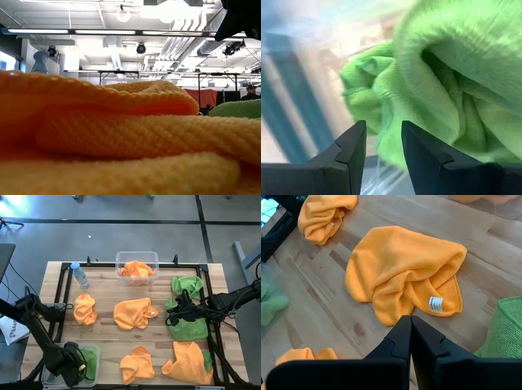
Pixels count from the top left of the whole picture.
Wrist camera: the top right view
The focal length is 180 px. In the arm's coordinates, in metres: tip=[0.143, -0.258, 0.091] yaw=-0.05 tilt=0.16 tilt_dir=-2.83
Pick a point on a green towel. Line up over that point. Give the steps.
Green towel: at (456, 81)
Where the gripper would land: (392, 81)
Offset right in the image ~ 0.048 m
Offset up in the image ~ 0.022 m
Image right, in the arm's axes = (cos(yaw), sin(yaw)) = (cos(-0.05), sin(-0.05)) = (0.999, -0.050)
Image up, in the arm's axes = (-sin(yaw), cos(yaw)) = (0.050, 0.999)
Move = offset right * image right + offset up * image up = 0.048 * (0.999, -0.050) + 0.022 * (0.050, 0.999) = (0.049, 0.020) m
New position = tip + move = (0.143, -0.258) + (0.049, 0.020) = (0.192, -0.238) m
Distance to move = sqrt(0.049**2 + 0.020**2) = 0.053 m
Lined up already (within 0.02 m)? 0.053 >= 0.02, so no
